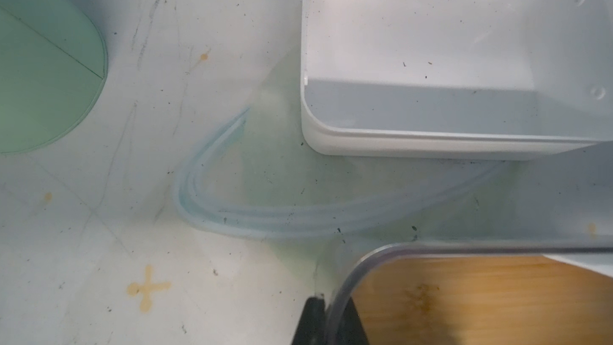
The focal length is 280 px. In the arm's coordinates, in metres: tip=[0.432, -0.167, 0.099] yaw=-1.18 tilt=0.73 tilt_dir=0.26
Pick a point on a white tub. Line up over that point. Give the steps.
White tub: pixel (461, 51)
Going straight down, the gripper lands at: (313, 261)
Error right in the picture ≈ 0.114 m
Error up in the picture ≈ 0.142 m
Picture right, in the arm's axes = (cos(yaw), sin(yaw)) = (cos(-1.18), sin(-1.18)) = (0.381, -0.925)
Picture up, in the arm's axes = (-sin(yaw), cos(yaw)) = (0.925, 0.381)
Move = error right * picture right + error up * picture up = 0.114 * (0.381, -0.925) + 0.142 * (0.925, 0.381) = (0.175, -0.051) m
Goal = tip + move = (0.432, -0.167) + (0.175, -0.051) = (0.607, -0.218) m
Length of the move = sqrt(0.175^2 + (-0.051)^2) = 0.182 m
Lined up before the move (within 0.02 m)? 0.182 >= 0.02, so no
